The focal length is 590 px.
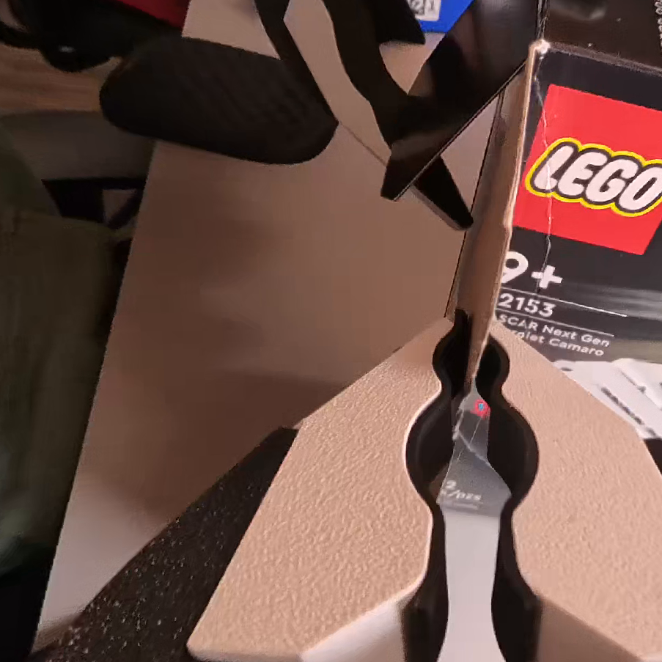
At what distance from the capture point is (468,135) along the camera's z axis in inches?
20.48

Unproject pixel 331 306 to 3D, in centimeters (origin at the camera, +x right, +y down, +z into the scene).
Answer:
(0.7, -1.5, 43.0)

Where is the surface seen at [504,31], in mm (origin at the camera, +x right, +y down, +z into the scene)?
(43, -72, 142)

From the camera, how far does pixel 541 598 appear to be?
63 mm

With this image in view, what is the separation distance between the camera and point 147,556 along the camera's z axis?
8.1 centimetres

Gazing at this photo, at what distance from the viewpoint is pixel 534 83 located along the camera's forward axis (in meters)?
0.112

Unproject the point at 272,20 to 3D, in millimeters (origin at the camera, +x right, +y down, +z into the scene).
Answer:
(-17, -114, 242)

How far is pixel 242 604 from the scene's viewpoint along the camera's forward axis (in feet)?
0.233

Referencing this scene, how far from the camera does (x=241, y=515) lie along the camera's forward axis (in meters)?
0.084

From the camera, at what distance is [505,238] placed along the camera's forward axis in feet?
0.364

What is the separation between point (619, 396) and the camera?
0.176m

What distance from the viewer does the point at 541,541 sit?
0.070 meters
